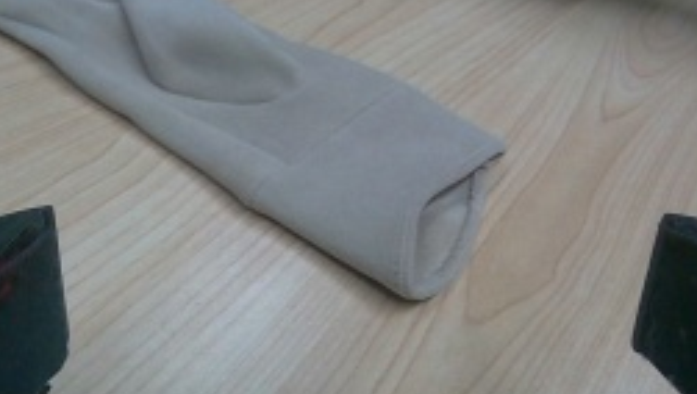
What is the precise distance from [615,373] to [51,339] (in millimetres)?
140

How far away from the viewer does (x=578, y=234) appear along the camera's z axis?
200 millimetres

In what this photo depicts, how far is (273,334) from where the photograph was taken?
15.5 cm

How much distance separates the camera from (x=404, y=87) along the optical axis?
244 millimetres

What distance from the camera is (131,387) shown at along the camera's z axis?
0.14m

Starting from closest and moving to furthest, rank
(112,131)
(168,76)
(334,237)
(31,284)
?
(31,284), (334,237), (112,131), (168,76)

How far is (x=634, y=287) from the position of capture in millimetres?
186

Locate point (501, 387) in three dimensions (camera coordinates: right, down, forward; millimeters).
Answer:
(38, 48, 153)

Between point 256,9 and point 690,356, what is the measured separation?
0.25 metres

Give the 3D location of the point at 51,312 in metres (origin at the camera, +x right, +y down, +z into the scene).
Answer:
(-0.041, 0.016, 0.079)

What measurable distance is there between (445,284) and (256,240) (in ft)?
0.19

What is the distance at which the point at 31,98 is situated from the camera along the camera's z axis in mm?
215

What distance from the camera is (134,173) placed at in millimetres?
193

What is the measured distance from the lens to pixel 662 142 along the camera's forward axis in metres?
0.25

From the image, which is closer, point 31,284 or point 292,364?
point 31,284

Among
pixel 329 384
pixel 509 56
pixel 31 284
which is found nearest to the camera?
pixel 31 284

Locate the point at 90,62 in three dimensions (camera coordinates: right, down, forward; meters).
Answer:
(-0.102, -0.053, 0.230)

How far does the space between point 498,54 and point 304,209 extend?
145 mm

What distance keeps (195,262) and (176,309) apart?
0.02 meters

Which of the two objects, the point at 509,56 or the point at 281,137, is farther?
the point at 509,56

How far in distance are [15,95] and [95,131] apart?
0.128 ft

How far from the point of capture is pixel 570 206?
21.0 cm

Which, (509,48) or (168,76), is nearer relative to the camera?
(168,76)
